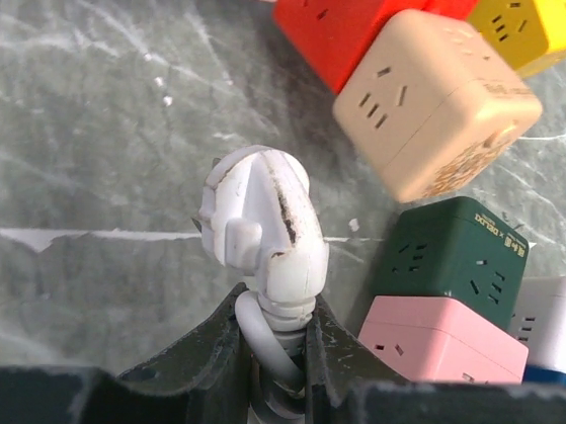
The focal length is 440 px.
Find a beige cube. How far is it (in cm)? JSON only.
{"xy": [436, 105], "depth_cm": 16.0}
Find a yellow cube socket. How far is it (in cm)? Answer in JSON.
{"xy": [536, 30], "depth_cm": 25.8}
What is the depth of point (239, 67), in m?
0.24
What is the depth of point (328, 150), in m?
0.26
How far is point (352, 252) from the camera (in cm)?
25.5
